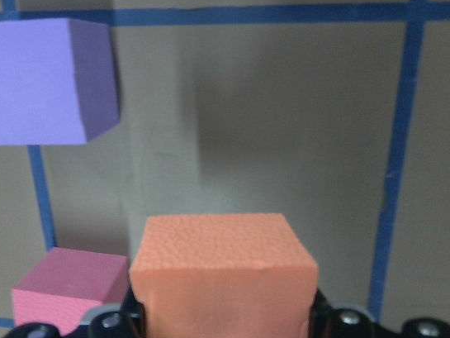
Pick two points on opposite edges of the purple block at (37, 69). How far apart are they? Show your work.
True size ≈ 6.0 cm
Edge pixels: (34, 20), (42, 144)
Size in pixels = √((42 − 34)² + (144 − 20)²) = 124 px
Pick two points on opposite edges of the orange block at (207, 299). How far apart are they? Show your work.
True size ≈ 5.4 cm
Edge pixels: (138, 299), (312, 299)
Size in pixels = 312 − 138 = 174 px
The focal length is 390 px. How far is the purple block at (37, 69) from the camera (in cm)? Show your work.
Depth = focal length × true size ÷ size in pixels = 390 × 6.0 ÷ 124 = 18.9 cm
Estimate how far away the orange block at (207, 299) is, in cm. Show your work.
Depth = focal length × true size ÷ size in pixels = 390 × 5.4 ÷ 174 = 12.1 cm
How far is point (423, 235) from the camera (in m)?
0.254
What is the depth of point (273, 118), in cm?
24.2
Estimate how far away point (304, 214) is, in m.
0.260
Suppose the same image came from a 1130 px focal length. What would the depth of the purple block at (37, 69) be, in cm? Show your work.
Depth = focal length × true size ÷ size in pixels = 1130 × 6.0 ÷ 124 = 54.7 cm
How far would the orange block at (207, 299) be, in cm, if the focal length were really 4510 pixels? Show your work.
Depth = focal length × true size ÷ size in pixels = 4510 × 5.4 ÷ 174 = 140.0 cm
